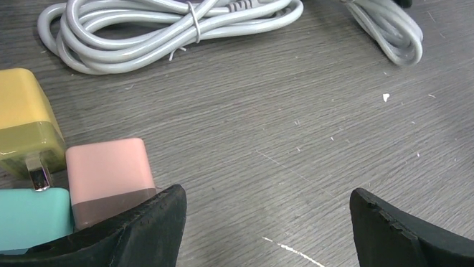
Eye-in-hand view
**Should the jaws be shifted right to match up with the teal USB plug at [20, 217]?**
no

**What's the depth to the teal USB plug at [20, 217] (inches)? Round it.**
6

